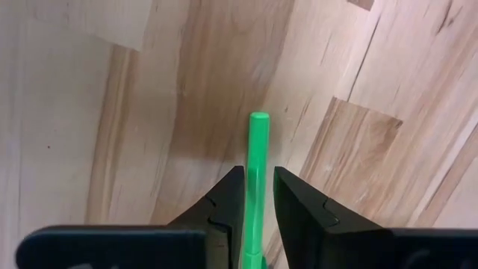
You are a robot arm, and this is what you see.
> how far r the fingers from the bright green pen near (258, 149)
roughly 0.014 metres
